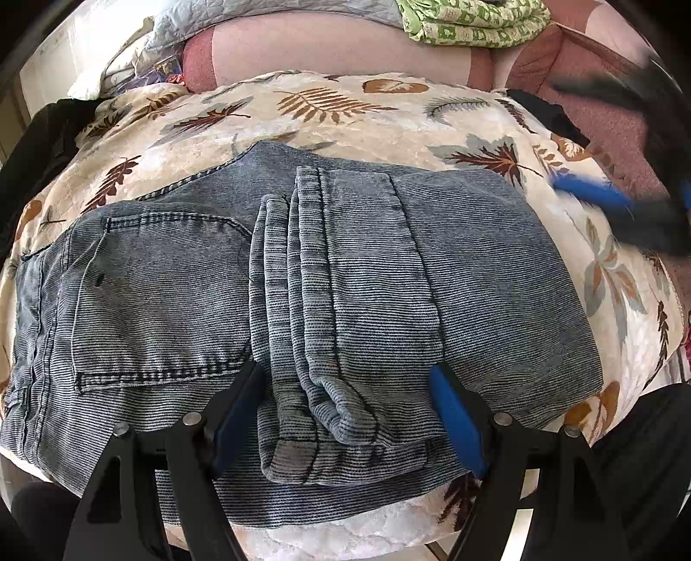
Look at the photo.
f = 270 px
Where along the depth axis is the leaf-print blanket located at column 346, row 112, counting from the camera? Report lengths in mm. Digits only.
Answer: 265
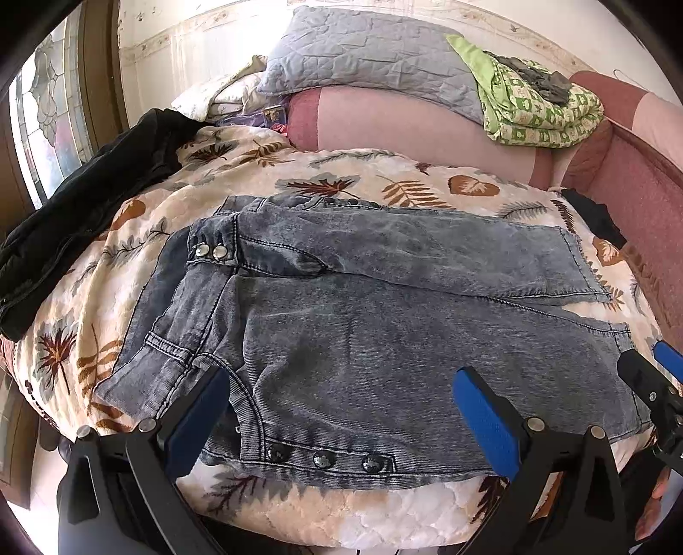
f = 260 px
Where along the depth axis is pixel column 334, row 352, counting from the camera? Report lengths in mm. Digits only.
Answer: 199
